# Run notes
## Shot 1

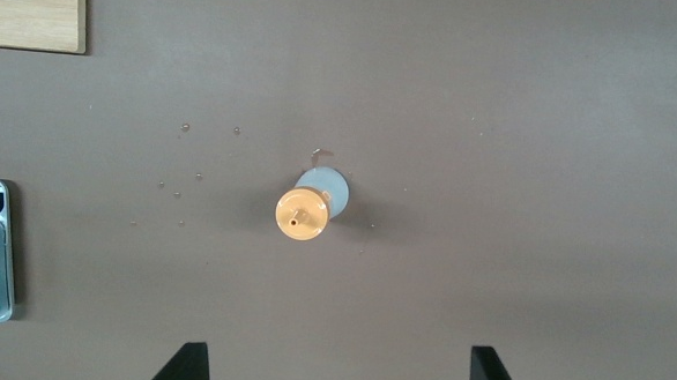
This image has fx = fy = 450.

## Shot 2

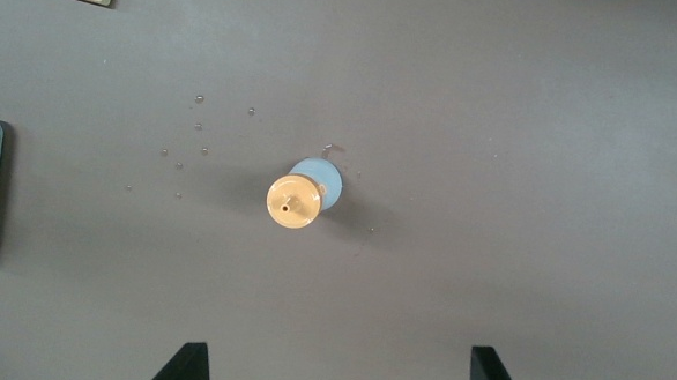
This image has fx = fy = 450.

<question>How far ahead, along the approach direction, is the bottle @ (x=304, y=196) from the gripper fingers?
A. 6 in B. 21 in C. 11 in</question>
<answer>C.</answer>
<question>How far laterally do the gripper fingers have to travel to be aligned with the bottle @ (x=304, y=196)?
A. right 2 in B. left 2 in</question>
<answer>B.</answer>
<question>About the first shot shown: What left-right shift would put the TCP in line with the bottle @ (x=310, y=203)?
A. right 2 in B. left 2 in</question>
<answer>B.</answer>
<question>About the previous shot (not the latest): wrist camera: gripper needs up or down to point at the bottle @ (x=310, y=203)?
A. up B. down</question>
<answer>A.</answer>
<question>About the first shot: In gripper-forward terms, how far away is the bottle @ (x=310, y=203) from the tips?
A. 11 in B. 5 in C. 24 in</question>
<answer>A.</answer>
